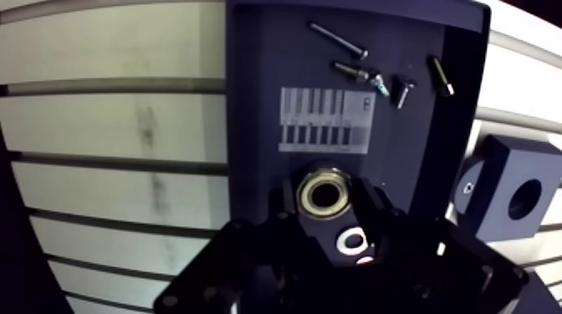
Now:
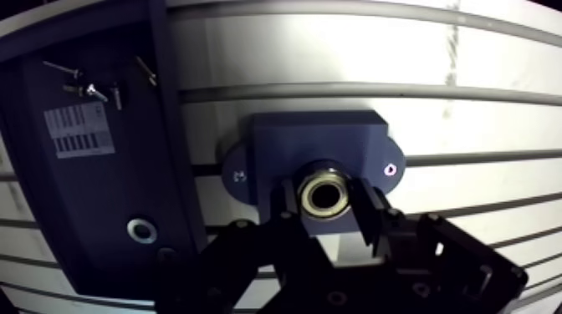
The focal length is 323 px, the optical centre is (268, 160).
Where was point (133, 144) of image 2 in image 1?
[391, 146]
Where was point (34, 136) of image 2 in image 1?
[253, 117]
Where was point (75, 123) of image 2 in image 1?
[328, 111]
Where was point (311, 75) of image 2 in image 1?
[529, 110]
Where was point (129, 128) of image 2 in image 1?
[394, 129]
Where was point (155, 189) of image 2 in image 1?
[391, 197]
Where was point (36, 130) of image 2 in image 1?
[257, 110]
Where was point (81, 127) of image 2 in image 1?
[335, 117]
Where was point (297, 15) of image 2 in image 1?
[533, 60]
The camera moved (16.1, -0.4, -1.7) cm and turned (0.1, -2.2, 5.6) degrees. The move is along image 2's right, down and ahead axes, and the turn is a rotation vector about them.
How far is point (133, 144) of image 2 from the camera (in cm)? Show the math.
In image 1: (391, 146)
Lens distortion: too large to triangulate
Depth by eye ≈ 19.0 cm
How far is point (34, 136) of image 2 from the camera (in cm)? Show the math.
In image 1: (253, 117)
Lens distortion: too large to triangulate
Depth by eye ≈ 18.2 cm
